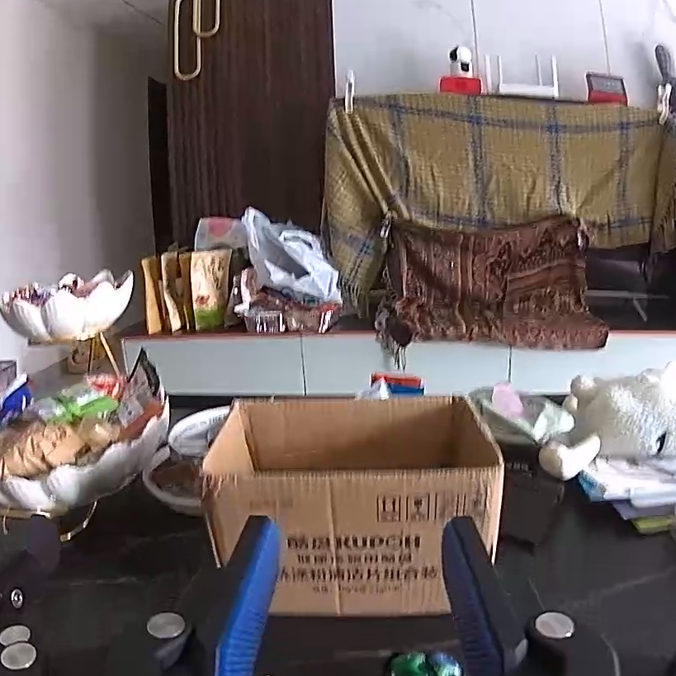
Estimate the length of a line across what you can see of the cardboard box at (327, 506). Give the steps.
True span ≈ 22.8 cm
Opposite edges: (205, 509), (500, 504)
Apparent span = √((500 − 205)² + (509 − 504)²) = 295 px
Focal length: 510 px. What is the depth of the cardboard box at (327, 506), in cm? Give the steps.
Distance from the camera = focal length × true span ÷ apparent span = 510 × 22.8 ÷ 295 = 39.4 cm
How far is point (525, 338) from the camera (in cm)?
148.3
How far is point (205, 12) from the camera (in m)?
1.48
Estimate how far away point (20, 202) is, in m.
2.21
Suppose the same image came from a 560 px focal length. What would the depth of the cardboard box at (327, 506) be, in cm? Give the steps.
Distance from the camera = focal length × true span ÷ apparent span = 560 × 22.8 ÷ 295 = 43.3 cm
